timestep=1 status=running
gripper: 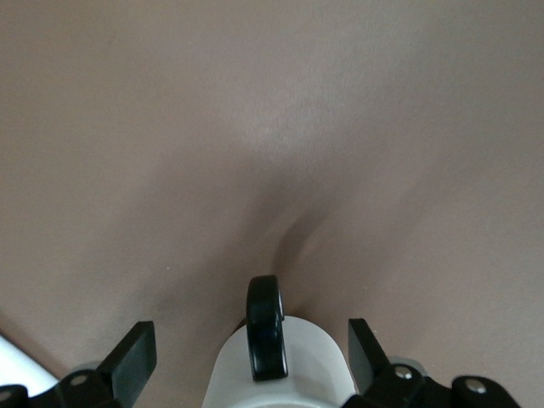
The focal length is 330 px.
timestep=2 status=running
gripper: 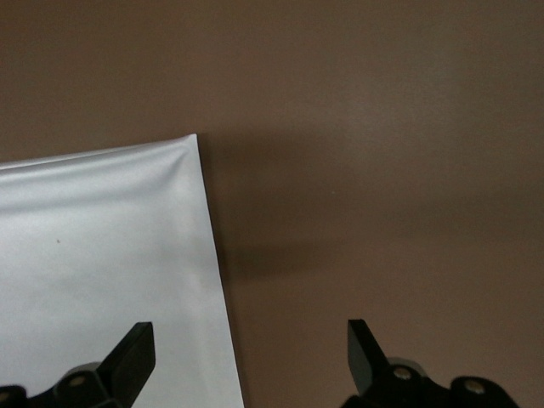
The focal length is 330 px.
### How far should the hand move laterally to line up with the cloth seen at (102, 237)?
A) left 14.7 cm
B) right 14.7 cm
A

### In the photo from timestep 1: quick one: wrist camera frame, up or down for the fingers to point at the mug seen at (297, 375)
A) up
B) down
B

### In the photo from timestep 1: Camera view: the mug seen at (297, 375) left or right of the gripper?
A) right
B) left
A

